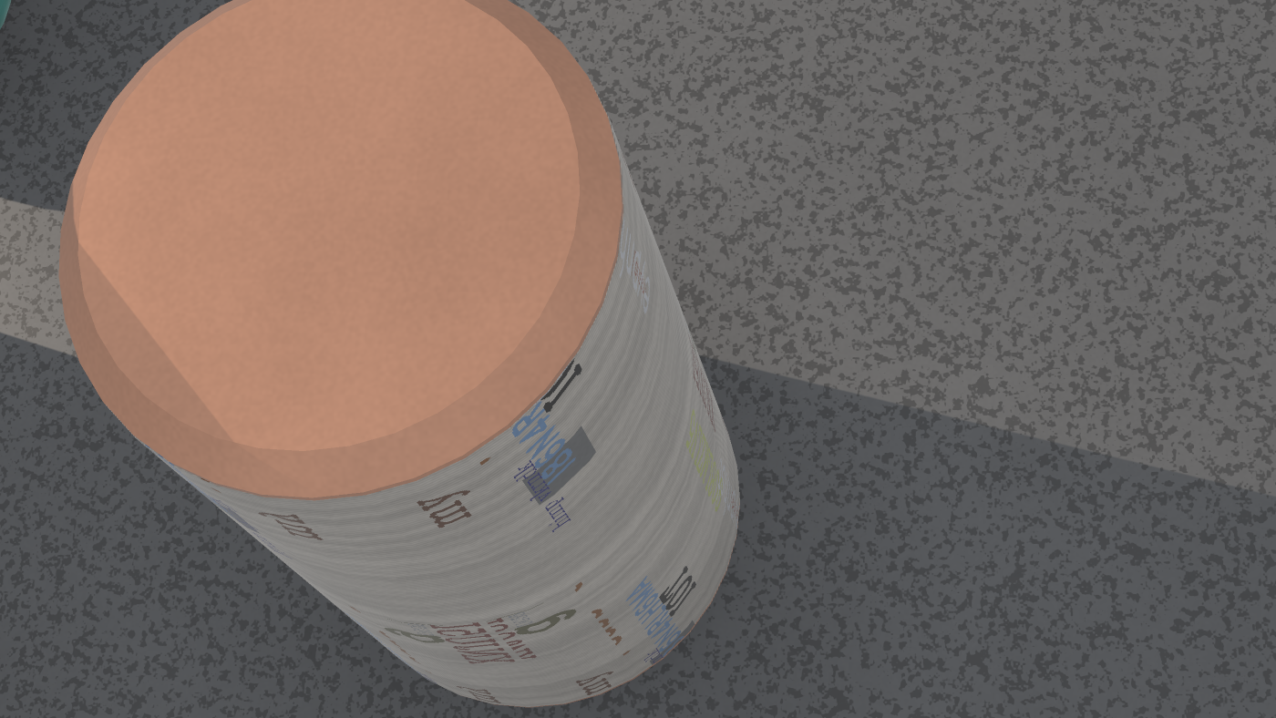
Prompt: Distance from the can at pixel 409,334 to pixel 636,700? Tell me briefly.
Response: Measured in 3D, the distance from pixel 636,700 to the can at pixel 409,334 is 12.3 cm.

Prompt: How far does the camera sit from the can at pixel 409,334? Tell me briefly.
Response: The can at pixel 409,334 appears at a camera distance of 23.0 cm.

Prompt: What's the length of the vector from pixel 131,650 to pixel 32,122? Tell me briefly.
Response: A straight line from pixel 131,650 to pixel 32,122 would be 10.4 cm long.

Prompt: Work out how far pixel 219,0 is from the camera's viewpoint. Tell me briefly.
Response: Pixel 219,0 lies at roughly 39.6 cm from the camera.

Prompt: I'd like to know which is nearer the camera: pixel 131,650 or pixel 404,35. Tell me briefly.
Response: From the camera's viewpoint, the closer of pixel 131,650 and pixel 404,35 is pixel 404,35.

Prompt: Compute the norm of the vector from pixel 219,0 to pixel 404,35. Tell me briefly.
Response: Measured in 3D, the distance from pixel 219,0 to pixel 404,35 is 16.3 cm.

